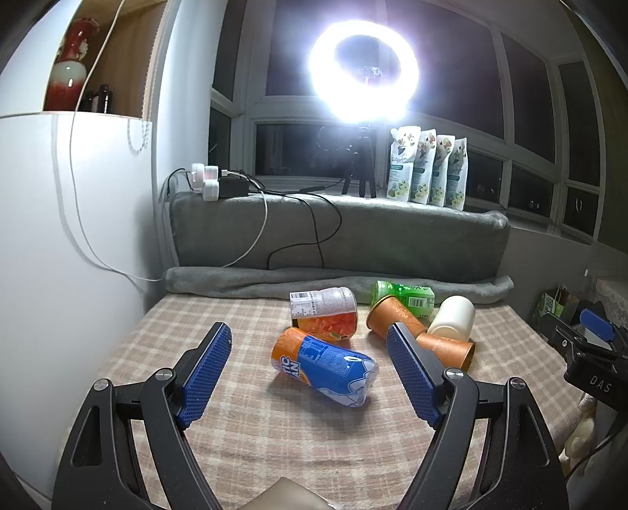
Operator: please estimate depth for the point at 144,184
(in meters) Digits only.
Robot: 0.434
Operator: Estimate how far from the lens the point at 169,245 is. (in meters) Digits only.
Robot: 0.507
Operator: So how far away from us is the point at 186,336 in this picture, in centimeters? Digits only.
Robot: 36.0
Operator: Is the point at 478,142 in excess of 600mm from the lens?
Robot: Yep
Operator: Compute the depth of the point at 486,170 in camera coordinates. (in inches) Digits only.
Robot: 45.0
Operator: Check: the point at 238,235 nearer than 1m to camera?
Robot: Yep
